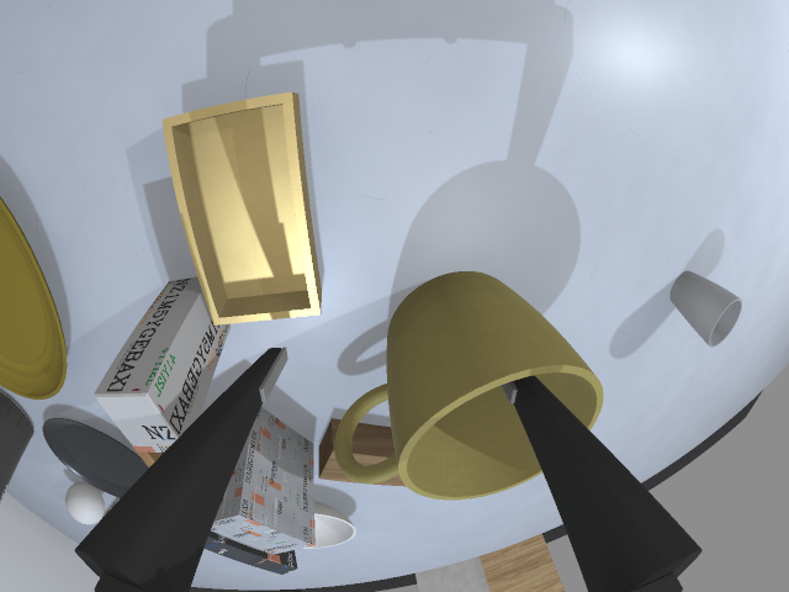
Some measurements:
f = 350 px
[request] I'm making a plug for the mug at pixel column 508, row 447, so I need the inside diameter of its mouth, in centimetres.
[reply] 9 centimetres
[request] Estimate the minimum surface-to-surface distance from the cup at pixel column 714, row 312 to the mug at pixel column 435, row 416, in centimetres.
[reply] 14 centimetres
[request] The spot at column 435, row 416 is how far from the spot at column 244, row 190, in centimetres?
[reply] 13 centimetres
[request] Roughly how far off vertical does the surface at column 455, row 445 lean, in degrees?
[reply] 3°
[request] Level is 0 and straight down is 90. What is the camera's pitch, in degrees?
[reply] 58°
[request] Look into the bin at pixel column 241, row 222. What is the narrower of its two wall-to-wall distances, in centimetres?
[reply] 5 centimetres
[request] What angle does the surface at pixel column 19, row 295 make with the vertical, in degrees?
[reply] 90°
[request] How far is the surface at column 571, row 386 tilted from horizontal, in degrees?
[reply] 88°
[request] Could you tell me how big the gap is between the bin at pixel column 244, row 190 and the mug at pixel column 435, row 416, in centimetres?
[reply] 4 centimetres
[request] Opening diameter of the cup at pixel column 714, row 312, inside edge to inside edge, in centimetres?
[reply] 4 centimetres
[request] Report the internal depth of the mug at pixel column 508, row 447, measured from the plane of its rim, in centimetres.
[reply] 8 centimetres
